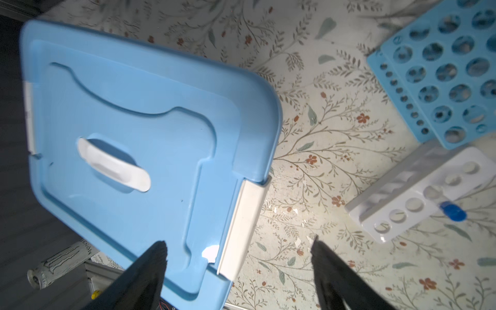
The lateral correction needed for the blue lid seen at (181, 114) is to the left.
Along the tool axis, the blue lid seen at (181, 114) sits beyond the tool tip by 3.4 inches.
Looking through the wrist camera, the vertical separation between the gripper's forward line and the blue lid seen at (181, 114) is 1.8 inches up.
